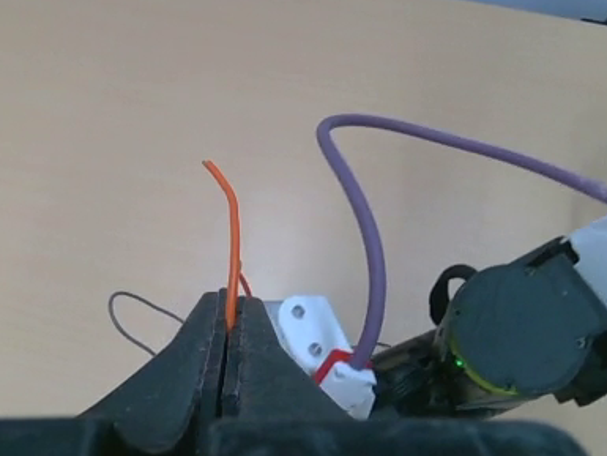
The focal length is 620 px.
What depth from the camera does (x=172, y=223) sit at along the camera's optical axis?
1.788ft

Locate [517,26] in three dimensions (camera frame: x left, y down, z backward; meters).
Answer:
(-0.226, -0.213, -0.672)

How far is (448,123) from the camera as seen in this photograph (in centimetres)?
61.1

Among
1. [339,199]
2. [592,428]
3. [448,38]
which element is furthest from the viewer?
[448,38]

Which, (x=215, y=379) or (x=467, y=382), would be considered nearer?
(x=215, y=379)

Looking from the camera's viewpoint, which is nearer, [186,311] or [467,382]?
[467,382]

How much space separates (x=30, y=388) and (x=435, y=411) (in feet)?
1.06

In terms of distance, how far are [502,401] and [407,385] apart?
0.06 m

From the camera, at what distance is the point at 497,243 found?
0.56 m

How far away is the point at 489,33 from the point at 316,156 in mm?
242

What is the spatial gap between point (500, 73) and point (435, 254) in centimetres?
21.9

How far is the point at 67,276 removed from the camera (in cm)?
51.6

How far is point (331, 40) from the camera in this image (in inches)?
25.53

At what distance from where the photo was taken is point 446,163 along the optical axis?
591mm

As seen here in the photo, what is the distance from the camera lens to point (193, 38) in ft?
2.10

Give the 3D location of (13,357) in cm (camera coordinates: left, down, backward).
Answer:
(23.6, 10.5, -48.3)

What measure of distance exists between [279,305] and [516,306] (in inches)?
4.09

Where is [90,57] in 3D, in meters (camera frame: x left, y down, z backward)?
(0.220, -0.175, -0.622)

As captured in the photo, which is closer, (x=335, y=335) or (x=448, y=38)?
(x=335, y=335)

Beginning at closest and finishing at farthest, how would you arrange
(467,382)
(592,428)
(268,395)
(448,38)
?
1. (268,395)
2. (467,382)
3. (592,428)
4. (448,38)

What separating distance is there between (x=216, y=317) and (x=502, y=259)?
471mm

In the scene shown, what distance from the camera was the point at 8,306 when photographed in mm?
501

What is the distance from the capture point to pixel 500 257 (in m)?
0.55
